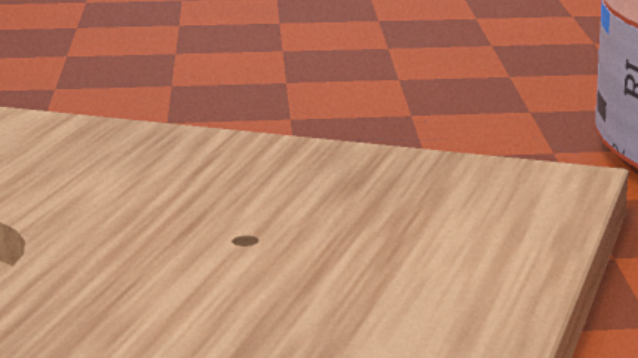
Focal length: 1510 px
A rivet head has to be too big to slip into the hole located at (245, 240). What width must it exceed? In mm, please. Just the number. 4
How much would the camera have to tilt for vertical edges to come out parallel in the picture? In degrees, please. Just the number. 21
